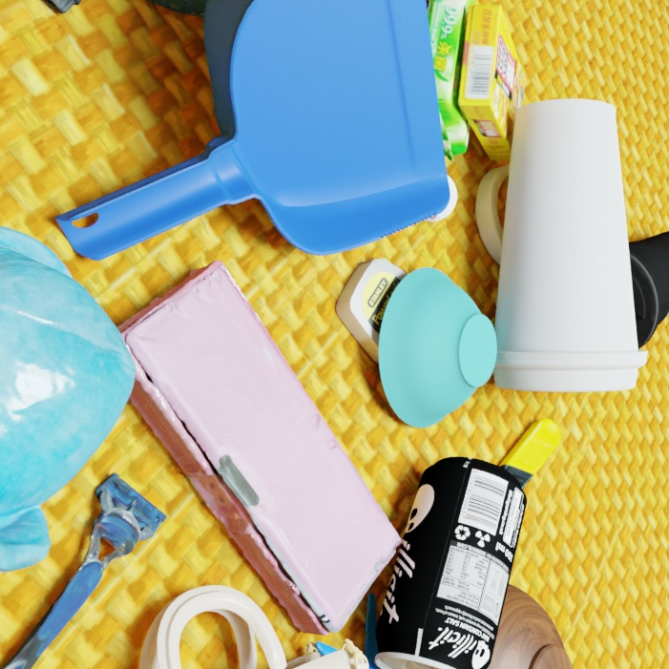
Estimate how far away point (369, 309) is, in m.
0.635
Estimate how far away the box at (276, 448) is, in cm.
54.1
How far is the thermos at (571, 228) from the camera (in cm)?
70.6
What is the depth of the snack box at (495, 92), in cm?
69.8
